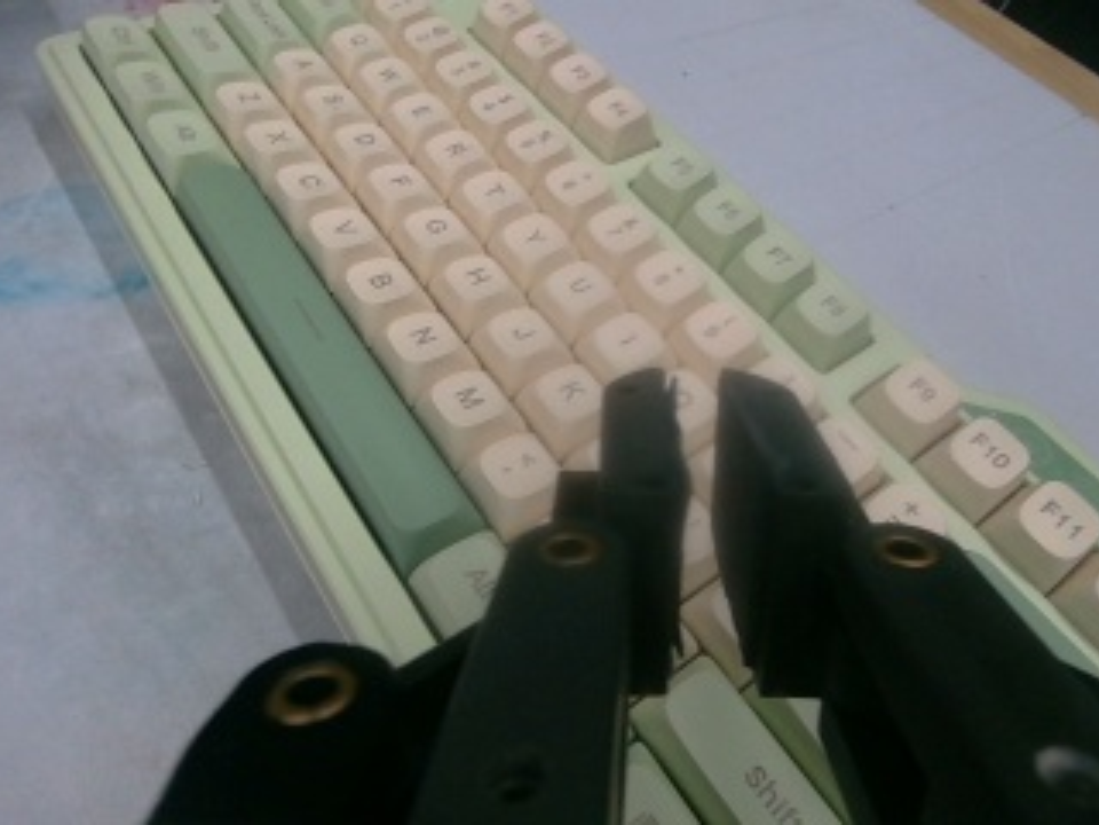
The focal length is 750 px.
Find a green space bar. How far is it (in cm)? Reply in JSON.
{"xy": [410, 503], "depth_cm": 13.8}
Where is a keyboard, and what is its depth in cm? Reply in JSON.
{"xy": [441, 238], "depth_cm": 17.6}
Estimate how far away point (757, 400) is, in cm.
9.2
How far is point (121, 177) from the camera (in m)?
0.184
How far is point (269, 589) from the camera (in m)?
0.151
